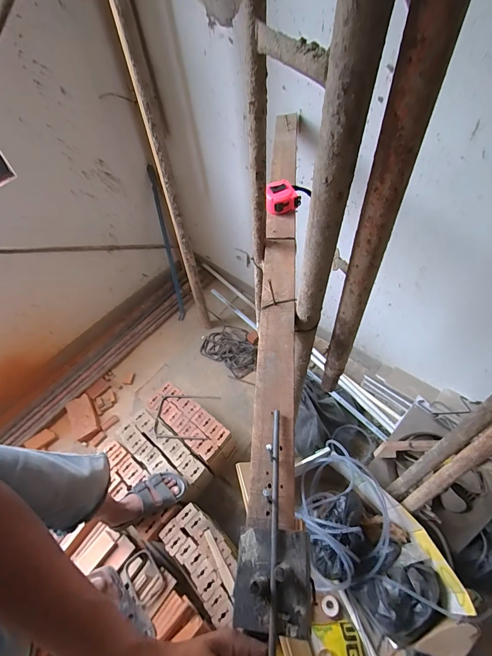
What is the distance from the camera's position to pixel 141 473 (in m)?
1.12

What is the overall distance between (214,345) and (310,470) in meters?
0.74

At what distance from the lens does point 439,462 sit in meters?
0.88

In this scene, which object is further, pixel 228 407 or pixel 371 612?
pixel 228 407

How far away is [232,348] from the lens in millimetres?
1607

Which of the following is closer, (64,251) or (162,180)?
(162,180)

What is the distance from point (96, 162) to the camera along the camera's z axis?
126.9 centimetres

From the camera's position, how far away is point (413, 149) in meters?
0.31

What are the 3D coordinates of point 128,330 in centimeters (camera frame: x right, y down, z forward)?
(-62.0, 1.1, 169.8)

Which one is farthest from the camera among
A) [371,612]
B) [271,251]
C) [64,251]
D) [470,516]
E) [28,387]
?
[28,387]

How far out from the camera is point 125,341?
5.471 feet

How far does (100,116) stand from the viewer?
3.798 feet

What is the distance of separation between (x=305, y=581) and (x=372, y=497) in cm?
85.4

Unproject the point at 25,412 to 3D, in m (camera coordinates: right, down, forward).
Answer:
(-0.999, 0.382, 1.463)

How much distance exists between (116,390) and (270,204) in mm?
1242

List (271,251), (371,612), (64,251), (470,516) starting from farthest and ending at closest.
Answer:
(64,251) > (470,516) > (371,612) > (271,251)

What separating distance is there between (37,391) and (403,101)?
173.4 centimetres

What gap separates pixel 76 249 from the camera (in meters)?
1.31

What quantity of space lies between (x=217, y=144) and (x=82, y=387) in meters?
1.25

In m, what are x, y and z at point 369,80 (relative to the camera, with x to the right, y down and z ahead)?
(0.102, -0.205, 0.267)

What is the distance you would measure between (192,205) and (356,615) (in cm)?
176.7

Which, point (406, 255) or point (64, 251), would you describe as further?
point (64, 251)

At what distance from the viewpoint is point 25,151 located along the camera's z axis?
1114 mm
